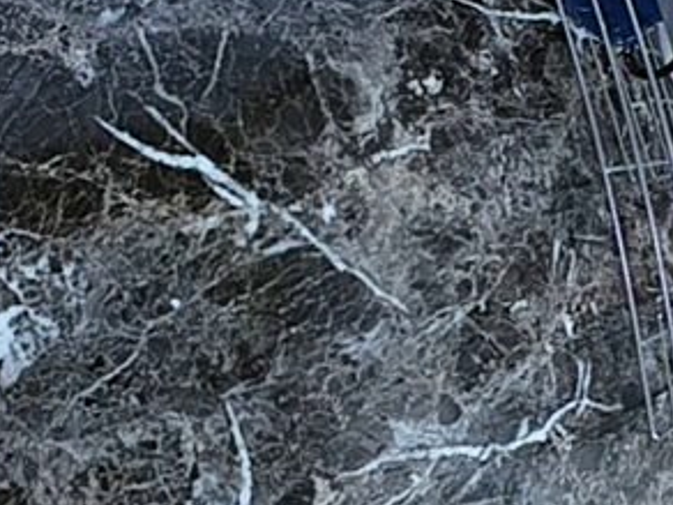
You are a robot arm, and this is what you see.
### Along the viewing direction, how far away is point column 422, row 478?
Approximately 370 millimeters.

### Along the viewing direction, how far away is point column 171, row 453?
Approximately 295 millimeters.

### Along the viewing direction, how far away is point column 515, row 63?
Approximately 470 millimeters.

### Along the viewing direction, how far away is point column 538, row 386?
Approximately 434 millimeters.

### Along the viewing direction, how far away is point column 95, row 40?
Approximately 300 millimeters.

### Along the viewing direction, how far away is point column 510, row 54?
Approximately 470 millimeters.

